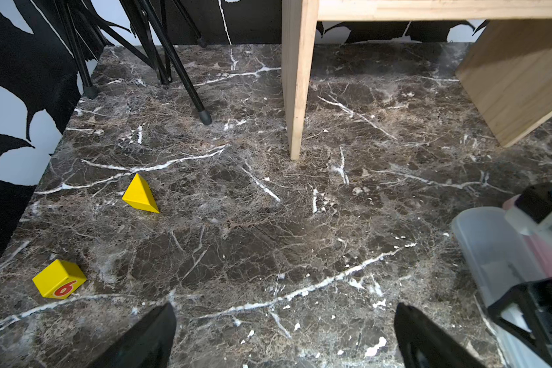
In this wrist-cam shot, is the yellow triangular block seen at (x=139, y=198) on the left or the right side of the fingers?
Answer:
Easy: left.
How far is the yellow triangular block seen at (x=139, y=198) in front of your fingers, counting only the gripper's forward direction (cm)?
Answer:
It's 20.1 cm.
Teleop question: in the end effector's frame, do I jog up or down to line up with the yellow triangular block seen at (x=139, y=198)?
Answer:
Go down.
